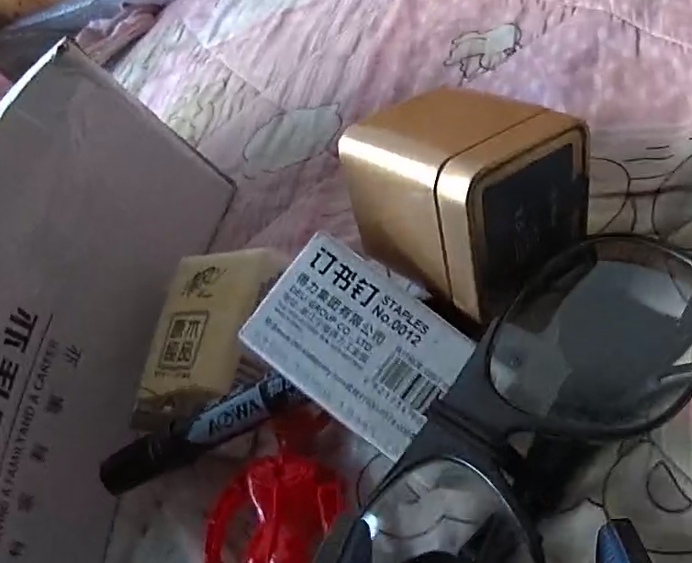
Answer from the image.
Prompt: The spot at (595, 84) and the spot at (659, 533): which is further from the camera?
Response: spot at (595, 84)

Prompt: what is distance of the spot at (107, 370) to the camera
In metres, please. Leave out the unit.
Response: 0.234

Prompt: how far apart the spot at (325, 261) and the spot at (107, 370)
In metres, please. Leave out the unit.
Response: 0.134

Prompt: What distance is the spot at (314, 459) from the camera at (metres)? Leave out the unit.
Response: 0.165

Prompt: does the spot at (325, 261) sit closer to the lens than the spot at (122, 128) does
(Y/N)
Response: Y

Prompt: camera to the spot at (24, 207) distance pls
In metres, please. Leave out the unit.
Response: 0.199

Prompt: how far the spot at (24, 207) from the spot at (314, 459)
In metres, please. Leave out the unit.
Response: 0.151

